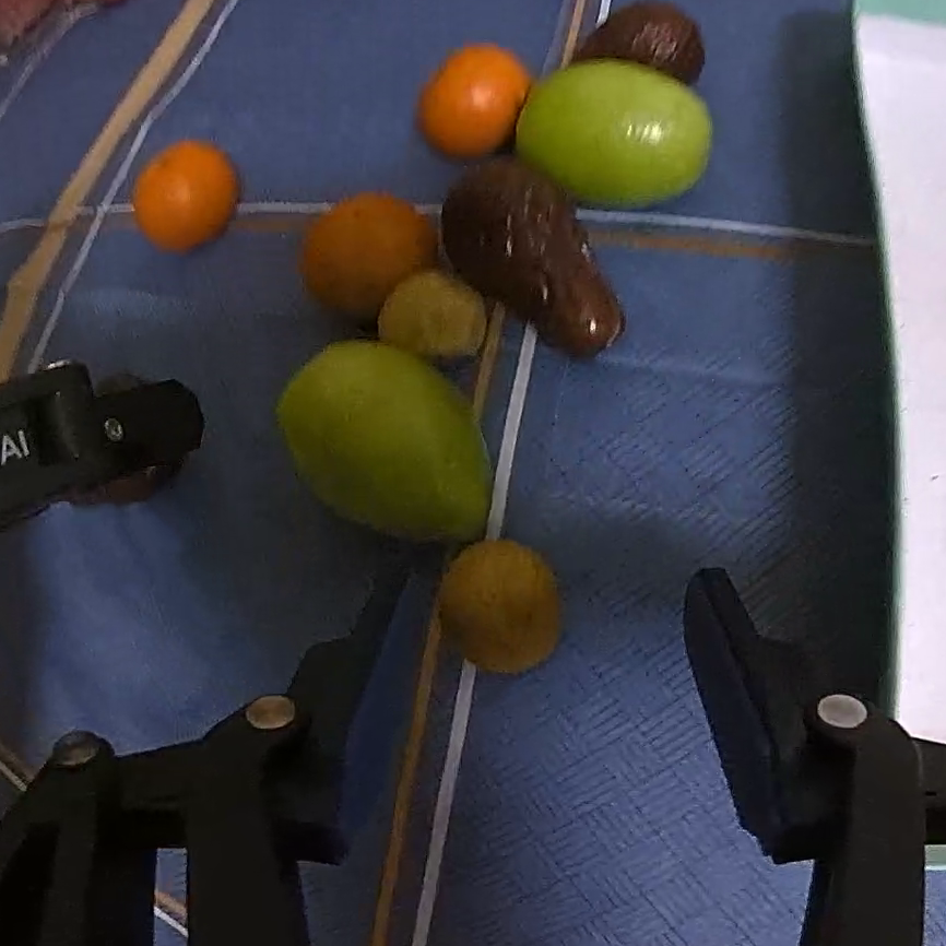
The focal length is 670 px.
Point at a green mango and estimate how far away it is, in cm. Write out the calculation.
Location: (383, 438)
Opposite edges: (358, 522), (422, 362)
Apparent size = √((422 − 358)² + (522 − 362)²) = 172 px
Physical size ≈ 3.5 cm
Distance from the camera = focal length × physical size ÷ apparent size = 670 × 3.5 ÷ 172 = 13.6 cm
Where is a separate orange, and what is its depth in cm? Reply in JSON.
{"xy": [189, 187], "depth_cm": 18.4}
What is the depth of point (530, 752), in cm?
12.8
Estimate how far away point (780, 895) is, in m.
0.106
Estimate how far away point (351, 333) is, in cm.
17.6
